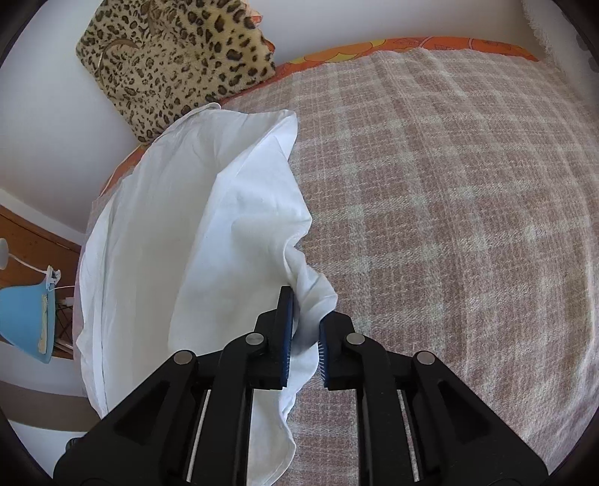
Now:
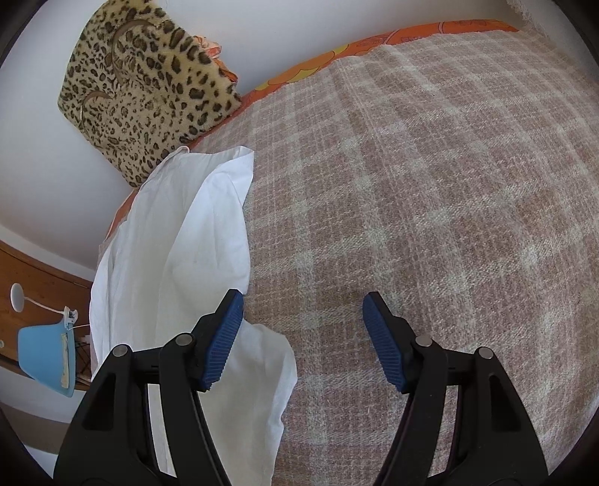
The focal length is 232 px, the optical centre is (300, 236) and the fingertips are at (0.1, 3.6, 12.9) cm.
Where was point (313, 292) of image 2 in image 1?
[363, 240]
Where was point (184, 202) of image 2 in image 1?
[215, 154]
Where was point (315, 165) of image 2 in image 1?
[363, 136]
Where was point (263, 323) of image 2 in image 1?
[312, 267]
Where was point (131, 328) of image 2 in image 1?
[134, 283]
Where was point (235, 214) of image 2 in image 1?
[282, 168]
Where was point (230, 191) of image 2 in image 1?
[275, 147]
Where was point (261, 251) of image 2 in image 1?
[309, 202]
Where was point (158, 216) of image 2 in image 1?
[180, 168]
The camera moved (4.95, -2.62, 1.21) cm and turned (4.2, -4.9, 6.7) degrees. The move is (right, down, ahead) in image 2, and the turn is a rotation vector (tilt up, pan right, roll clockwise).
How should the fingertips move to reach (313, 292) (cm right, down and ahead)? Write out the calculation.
In image 1: (363, 240)
Lens distortion: small
With the camera's turn undone = (363, 240) rotated by (-4.2, 4.9, -6.7) degrees = (386, 249)
Parallax in x = 386 - 313 = 73 px
Pixels from centre = 386 - 300 = 86 px
Depth = (focal length × move right - pixels from centre × move ahead) / parallax = (232 × 4.95 - 86 × 1.21) / 73 = (1148.4 - 104.06) / 73 = 1044.34 / 73 = 14.3 cm
Right of the camera = (x - centre x) × depth / focal length = (313 - 300) × 14.3 / 232 = 0.8 cm
Down from the camera = (y - centre y) × depth / focal length = (292 - 236) × 14.3 / 232 = 3.5 cm
From the fingertips = (right, down, depth) - fingertips = (0.8, 3.5, 14.3) - (0.1, 3.6, 12.9) = (0.7, -0.1, 1.4) cm
Between the fingers? maybe
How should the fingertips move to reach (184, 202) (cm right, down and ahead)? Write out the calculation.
In image 1: (215, 154)
Lens distortion: too large to triangulate
Estimated depth ≈ 22.8 cm
Right of the camera ≈ -12.7 cm
Down from the camera ≈ -3.8 cm
From the fingertips = (right, down, depth) - fingertips = (-12.7, -3.8, 22.8) - (0.1, 3.6, 12.9) = (-12.8, -7.4, 9.9) cm
Between the fingers? no
